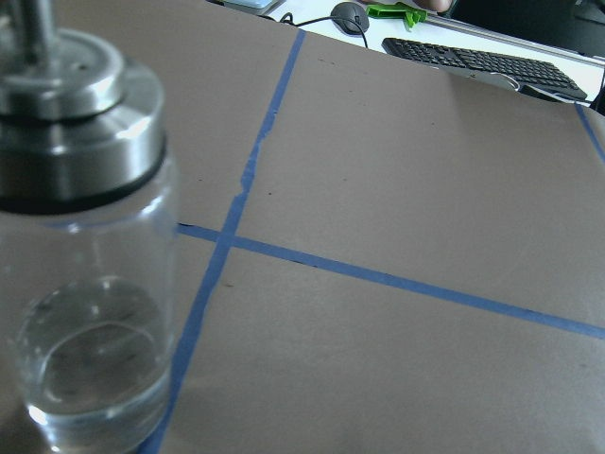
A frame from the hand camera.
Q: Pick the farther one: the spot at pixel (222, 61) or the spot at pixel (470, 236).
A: The more distant is the spot at pixel (222, 61).
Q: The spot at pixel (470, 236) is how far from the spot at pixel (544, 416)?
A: My estimate is 149 mm.
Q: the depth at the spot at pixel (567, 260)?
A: Around 379 mm.
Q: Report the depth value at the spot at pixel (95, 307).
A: Looks like 142 mm.
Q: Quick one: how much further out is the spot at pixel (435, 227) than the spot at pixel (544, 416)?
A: It's 101 mm deeper.
